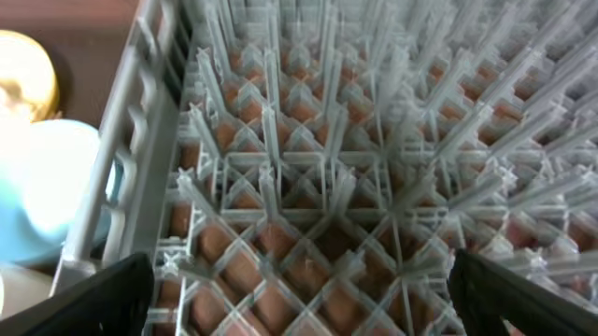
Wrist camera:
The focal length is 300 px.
(1) distance from fingertips to the blue bowl located at (47, 187)?
Solution: Something like 11.7 in.
